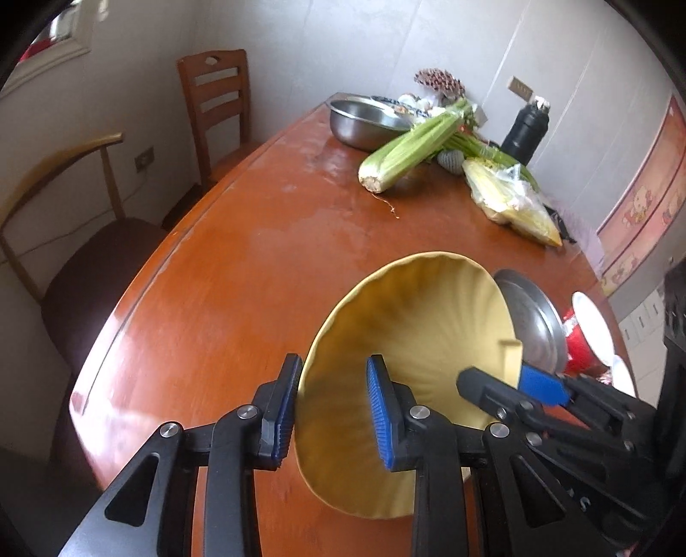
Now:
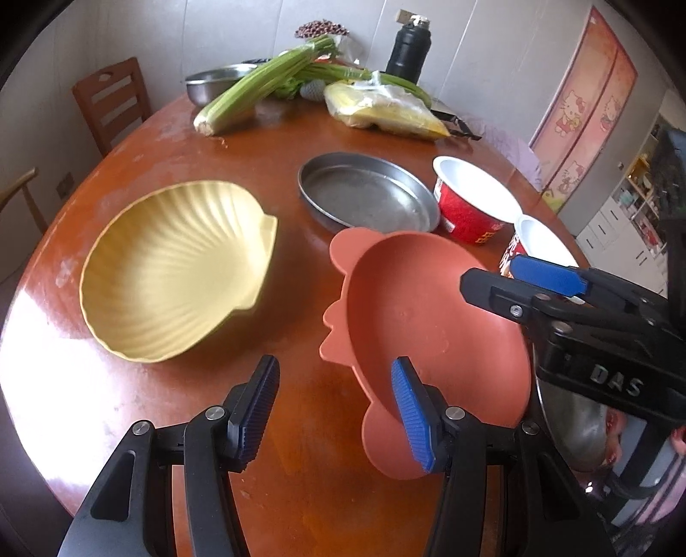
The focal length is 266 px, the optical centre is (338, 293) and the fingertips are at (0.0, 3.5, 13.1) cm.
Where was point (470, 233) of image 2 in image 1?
[578, 366]
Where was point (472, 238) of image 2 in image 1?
[577, 369]
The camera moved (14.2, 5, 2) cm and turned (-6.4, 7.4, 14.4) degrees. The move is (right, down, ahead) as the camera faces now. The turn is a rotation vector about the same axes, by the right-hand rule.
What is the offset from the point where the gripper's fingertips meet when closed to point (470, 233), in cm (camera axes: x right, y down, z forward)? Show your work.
Match in image 1: (578, 366)
Lens distortion: too large to triangulate
Depth ~ 23.2 cm
Right of the camera ~ 13.0 cm
Down from the camera ~ -5.9 cm
From the fingertips = (right, down, depth) - fingertips = (13.0, -5.9, 23.2) - (0.0, 3.5, 13.1) = (13.0, -9.4, 10.1) cm
If I closed now, would that point be between the fingertips? no
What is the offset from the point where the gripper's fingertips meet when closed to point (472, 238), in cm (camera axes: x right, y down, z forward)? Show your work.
Match in image 1: (577, 369)
Lens distortion: too large to triangulate
Depth ~ 23.8 cm
Right of the camera ~ 13.4 cm
Down from the camera ~ -5.5 cm
From the fingertips = (right, down, depth) - fingertips = (13.4, -5.5, 23.8) - (0.0, 3.5, 13.1) = (13.4, -9.0, 10.7) cm
If I closed now, would that point be between the fingertips? no
